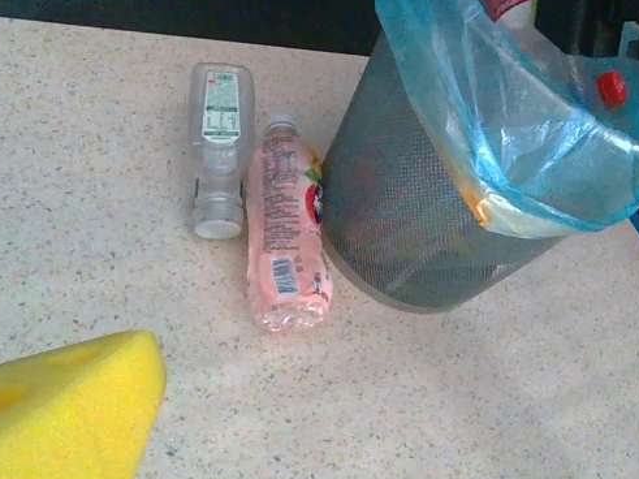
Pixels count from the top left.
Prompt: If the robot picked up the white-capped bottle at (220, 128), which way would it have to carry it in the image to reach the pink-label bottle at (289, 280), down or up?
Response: down

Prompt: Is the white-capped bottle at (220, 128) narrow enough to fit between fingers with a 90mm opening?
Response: yes

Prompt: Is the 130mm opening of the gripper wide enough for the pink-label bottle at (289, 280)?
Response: yes

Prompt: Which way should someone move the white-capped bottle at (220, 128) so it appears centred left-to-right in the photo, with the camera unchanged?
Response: right

